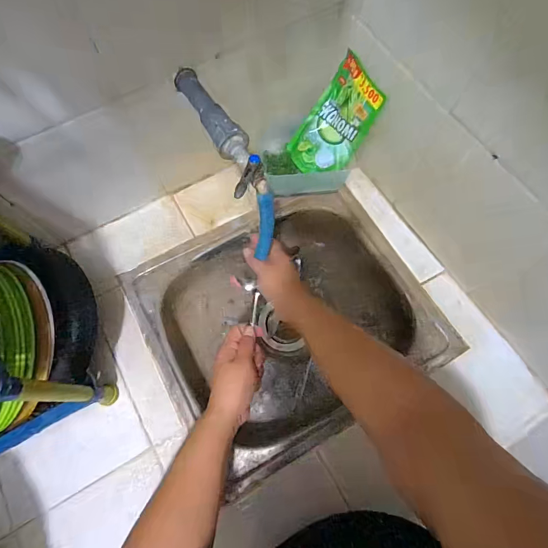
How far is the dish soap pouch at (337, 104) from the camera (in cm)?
57.8
